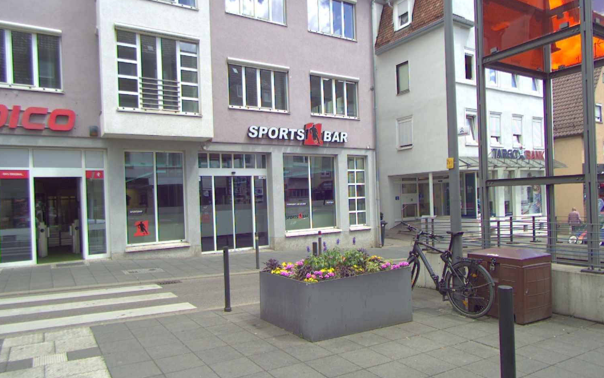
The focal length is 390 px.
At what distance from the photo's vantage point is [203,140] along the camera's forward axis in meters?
12.4

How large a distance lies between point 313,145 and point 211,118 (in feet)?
13.3

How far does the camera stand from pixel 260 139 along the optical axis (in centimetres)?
1350

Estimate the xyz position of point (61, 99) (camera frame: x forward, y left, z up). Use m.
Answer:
(10.12, 6.38, 2.29)

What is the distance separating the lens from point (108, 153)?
10791 mm

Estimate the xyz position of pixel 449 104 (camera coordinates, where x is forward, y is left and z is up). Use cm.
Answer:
(571, -206, 114)

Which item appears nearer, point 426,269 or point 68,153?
point 426,269

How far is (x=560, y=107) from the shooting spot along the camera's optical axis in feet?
93.7

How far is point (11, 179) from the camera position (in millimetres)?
9681

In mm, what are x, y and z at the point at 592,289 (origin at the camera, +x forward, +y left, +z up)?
(5273, -3700, -1234)

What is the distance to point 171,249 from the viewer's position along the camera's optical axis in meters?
11.7

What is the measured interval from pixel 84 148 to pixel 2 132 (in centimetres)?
189

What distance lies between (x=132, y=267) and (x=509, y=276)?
7917 mm

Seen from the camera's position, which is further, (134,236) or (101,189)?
(134,236)

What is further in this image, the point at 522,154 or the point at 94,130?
the point at 522,154

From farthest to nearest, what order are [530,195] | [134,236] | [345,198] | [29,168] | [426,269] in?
[530,195] → [345,198] → [134,236] → [29,168] → [426,269]

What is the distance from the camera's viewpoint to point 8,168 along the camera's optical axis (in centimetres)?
960

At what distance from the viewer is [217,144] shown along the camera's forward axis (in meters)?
12.7

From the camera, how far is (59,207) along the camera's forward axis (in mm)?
17443

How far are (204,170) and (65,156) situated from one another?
13.2 ft

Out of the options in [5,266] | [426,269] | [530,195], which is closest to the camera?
[426,269]

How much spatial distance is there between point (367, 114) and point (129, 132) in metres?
9.48

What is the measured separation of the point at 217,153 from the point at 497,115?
630 inches
